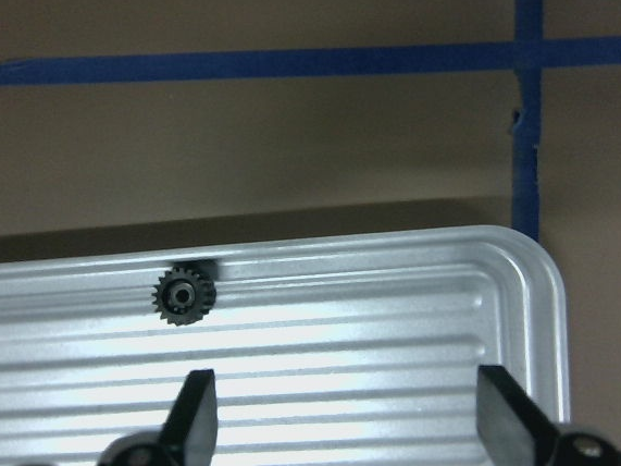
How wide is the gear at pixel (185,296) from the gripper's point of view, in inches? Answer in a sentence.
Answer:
Side to side, the width of the gear at pixel (185,296) is about 0.8in.
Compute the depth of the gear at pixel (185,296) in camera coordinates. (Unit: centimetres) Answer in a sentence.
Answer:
The distance from the camera to the gear at pixel (185,296) is 19.0cm.
